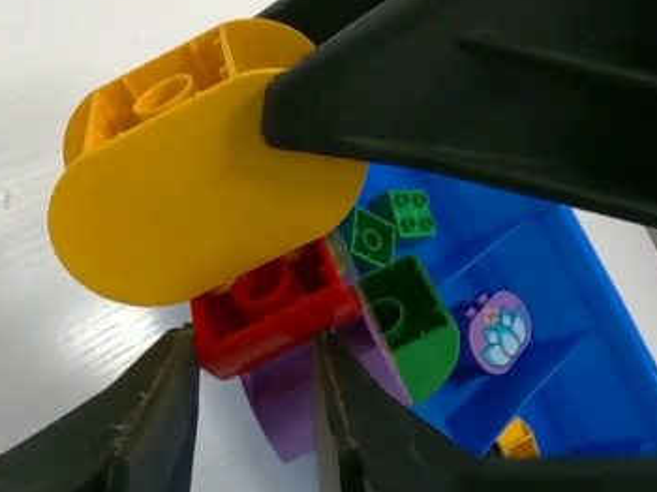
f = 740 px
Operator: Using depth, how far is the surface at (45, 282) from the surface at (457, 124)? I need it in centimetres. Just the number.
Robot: 25.0
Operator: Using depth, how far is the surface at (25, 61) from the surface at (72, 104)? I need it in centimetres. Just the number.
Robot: 3.0
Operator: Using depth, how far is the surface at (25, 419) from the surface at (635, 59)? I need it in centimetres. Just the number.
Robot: 27.4
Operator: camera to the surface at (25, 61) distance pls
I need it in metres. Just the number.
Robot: 0.358
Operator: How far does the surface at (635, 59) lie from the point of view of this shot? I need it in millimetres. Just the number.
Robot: 129
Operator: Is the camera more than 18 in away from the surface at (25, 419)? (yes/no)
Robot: No
